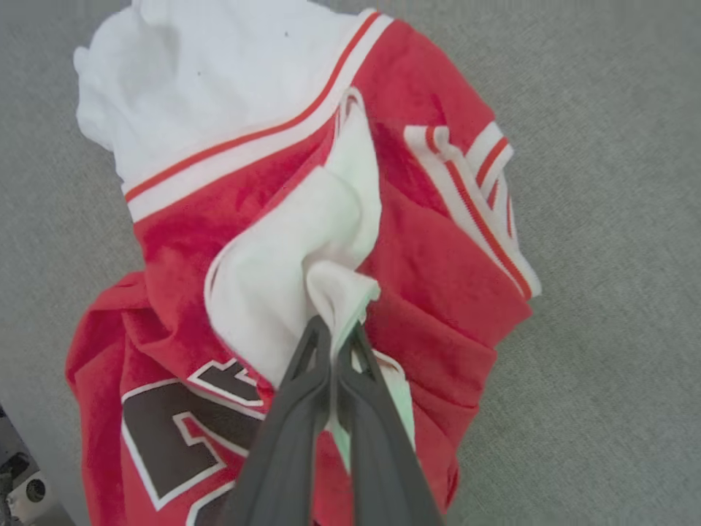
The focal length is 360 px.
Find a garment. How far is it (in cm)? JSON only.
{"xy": [292, 123], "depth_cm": 16.8}
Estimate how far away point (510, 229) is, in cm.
16.2
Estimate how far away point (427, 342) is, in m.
0.141
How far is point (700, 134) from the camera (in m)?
0.173
